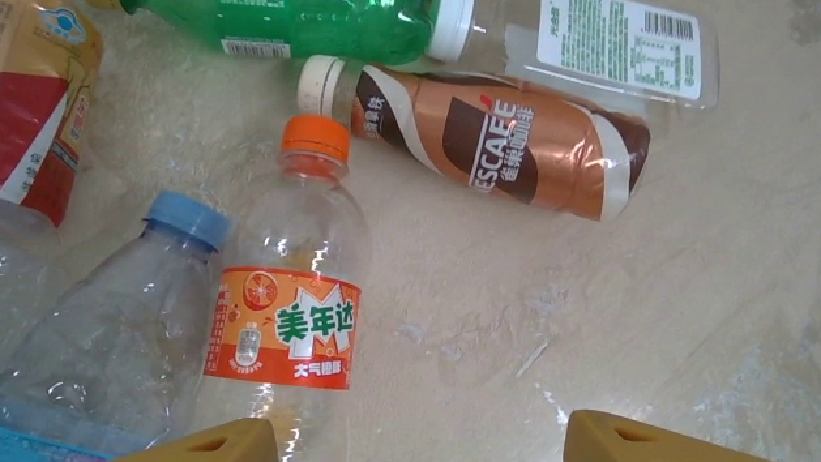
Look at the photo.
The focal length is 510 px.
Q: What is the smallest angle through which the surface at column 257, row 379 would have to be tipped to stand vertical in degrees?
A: 70 degrees
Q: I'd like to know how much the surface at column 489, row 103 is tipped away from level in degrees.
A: 18 degrees
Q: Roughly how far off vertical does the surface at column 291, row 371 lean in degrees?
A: 81 degrees
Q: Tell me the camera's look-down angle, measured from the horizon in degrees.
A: 72 degrees
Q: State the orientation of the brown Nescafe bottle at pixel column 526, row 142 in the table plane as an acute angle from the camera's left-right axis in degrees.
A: 15 degrees
